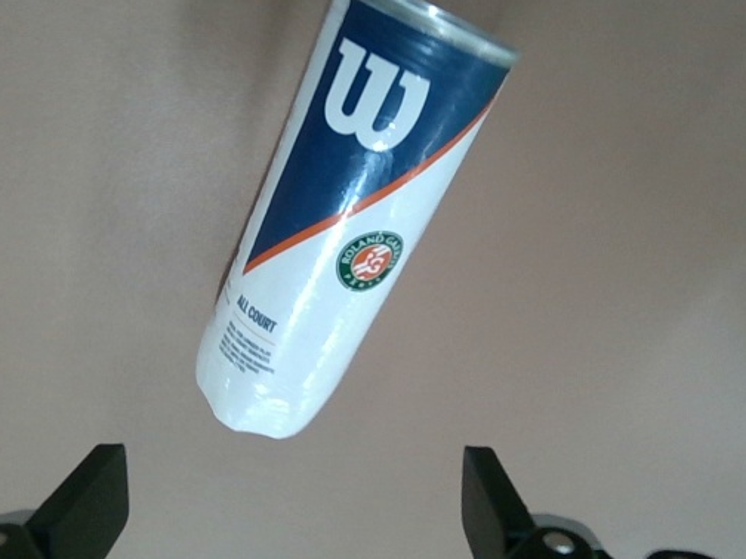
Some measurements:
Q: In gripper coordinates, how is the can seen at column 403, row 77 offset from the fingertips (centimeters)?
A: right by 3.5 centimeters; up by 12.1 centimeters; forward by 3.9 centimeters
